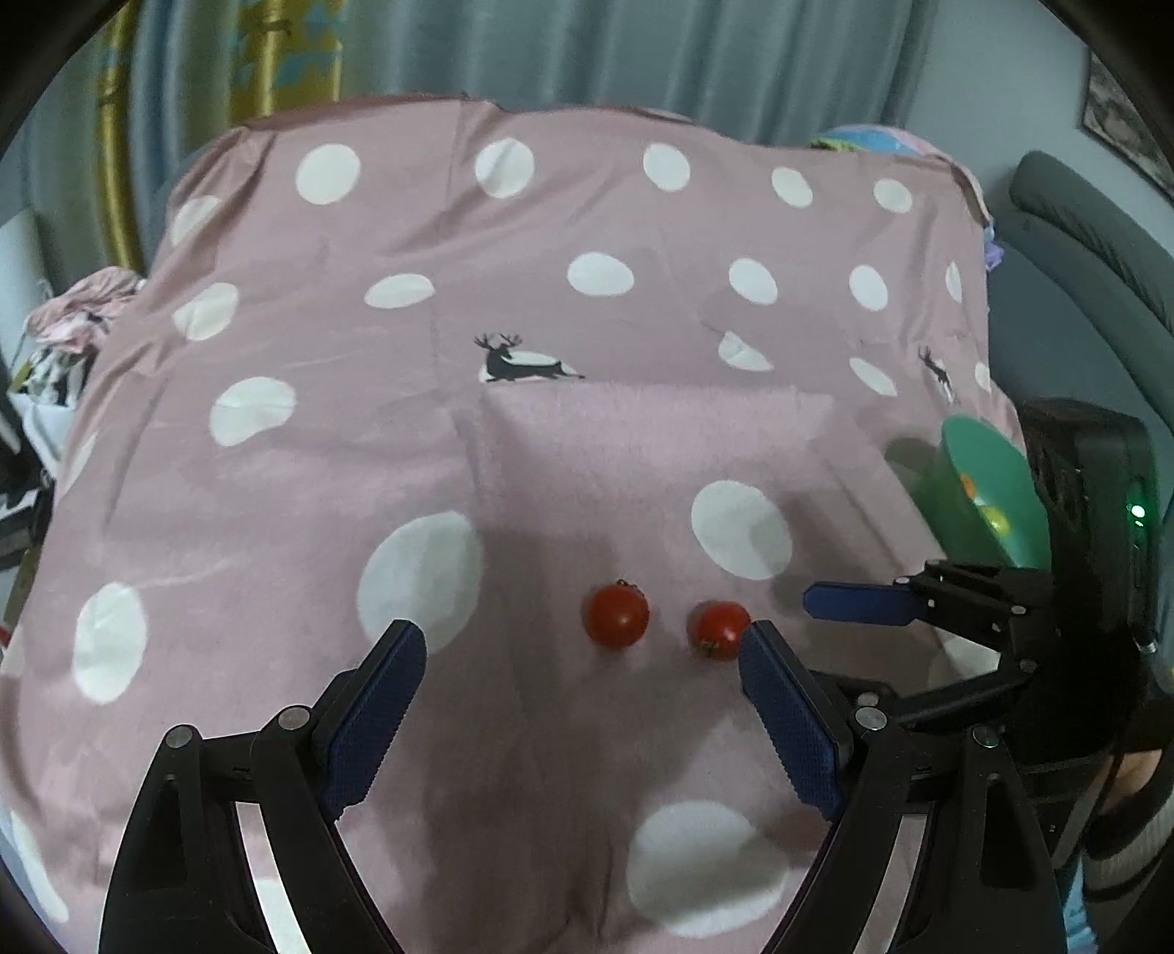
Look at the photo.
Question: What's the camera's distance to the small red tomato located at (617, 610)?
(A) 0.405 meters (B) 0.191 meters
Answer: (B) 0.191 meters

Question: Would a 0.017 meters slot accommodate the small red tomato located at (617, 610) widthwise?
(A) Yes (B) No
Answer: (B) No

